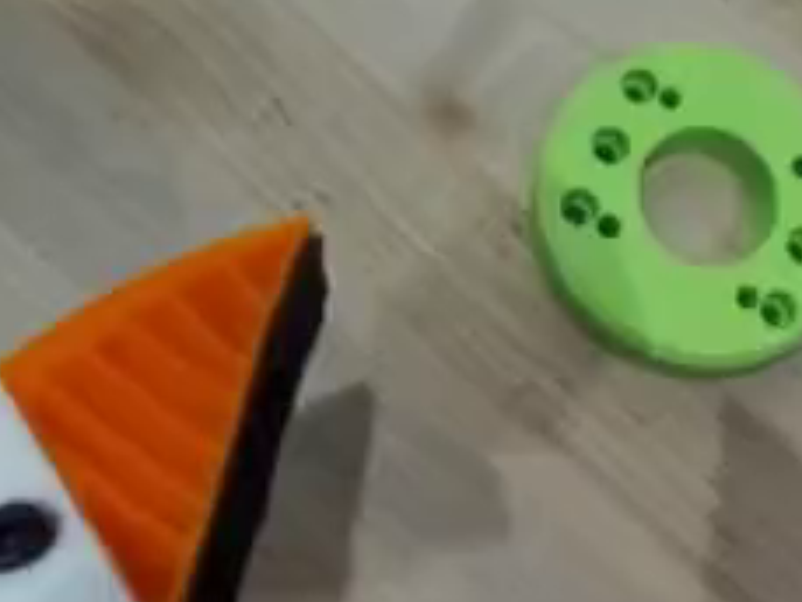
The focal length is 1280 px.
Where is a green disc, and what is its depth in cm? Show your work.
Location: (684, 99)
Opposite edges: (693, 47), (693, 372)
Size in the image = 372 - 47 = 325 px
Physical size ~ 8.8 cm
Depth = focal length * physical size / size in the image = 1280 * 8.8 / 325 = 34.7 cm
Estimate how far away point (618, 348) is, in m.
0.336
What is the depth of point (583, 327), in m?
0.337
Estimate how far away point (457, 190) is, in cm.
34.2
